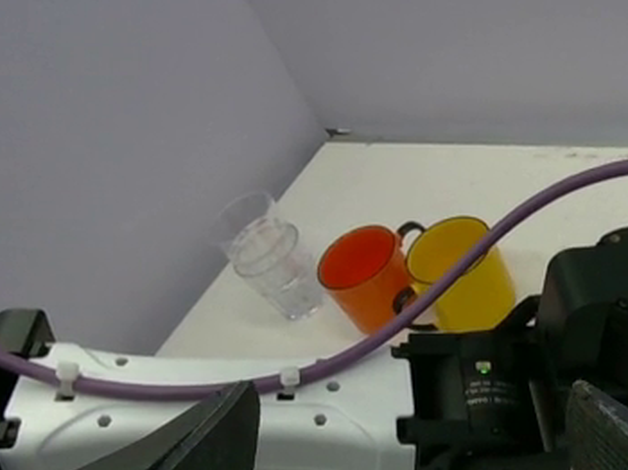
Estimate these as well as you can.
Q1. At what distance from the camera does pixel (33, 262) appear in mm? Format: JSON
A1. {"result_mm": 863}

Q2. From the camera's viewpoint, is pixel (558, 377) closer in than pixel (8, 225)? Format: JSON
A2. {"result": true}

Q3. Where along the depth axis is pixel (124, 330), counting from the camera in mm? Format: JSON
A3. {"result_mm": 950}

